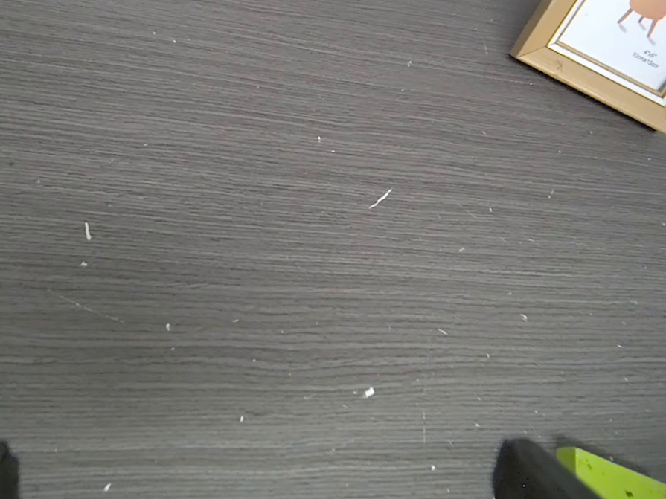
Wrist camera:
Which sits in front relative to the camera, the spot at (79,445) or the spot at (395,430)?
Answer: The spot at (79,445)
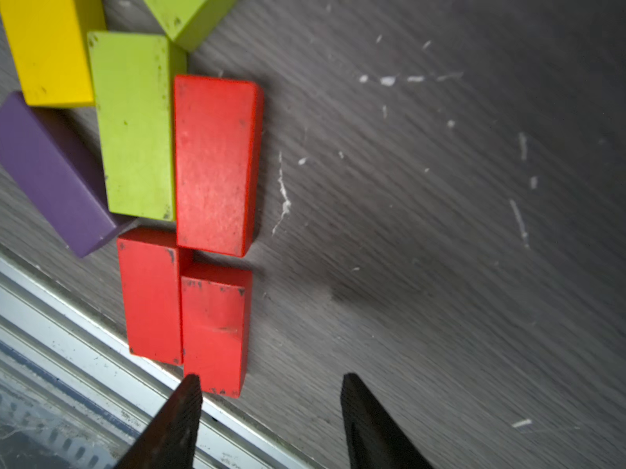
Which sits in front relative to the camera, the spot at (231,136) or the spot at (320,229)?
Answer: The spot at (231,136)
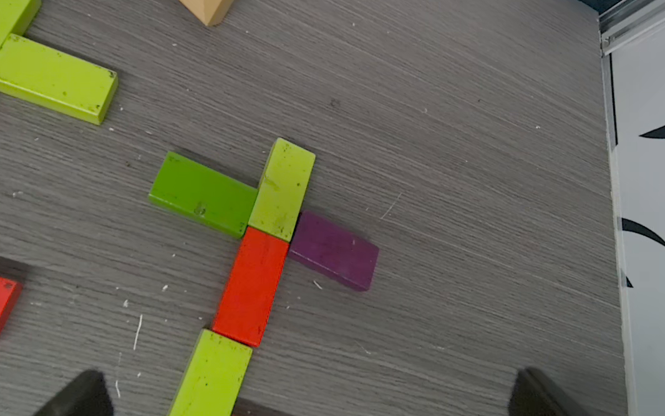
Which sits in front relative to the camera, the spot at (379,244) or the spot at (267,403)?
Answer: The spot at (267,403)
